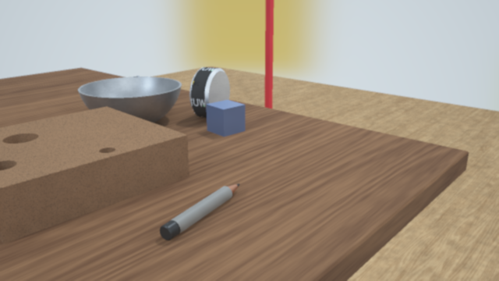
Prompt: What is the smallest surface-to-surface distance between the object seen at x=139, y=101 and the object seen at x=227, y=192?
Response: 9.7 inches

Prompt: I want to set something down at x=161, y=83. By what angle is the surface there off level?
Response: 72°

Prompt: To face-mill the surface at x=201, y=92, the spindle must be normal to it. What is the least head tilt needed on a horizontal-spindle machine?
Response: 14°

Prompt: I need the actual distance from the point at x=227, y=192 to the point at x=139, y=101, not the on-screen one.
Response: 10.5 inches

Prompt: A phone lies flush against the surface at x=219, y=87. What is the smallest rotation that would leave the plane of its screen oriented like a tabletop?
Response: 90°

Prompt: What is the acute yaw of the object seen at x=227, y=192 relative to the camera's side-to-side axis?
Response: 59°

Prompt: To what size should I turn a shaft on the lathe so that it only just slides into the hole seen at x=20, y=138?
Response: 1.4 inches

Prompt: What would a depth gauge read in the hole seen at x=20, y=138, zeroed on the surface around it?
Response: 0.4 inches

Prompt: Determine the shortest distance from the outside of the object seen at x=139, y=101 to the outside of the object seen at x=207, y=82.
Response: 0.6 inches

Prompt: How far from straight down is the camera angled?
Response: 71°

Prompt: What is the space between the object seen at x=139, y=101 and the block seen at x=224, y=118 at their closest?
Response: 2.3 inches

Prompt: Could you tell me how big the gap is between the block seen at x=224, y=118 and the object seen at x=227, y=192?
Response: 7.3 inches

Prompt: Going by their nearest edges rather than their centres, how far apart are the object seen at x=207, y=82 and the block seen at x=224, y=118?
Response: 0.9 inches

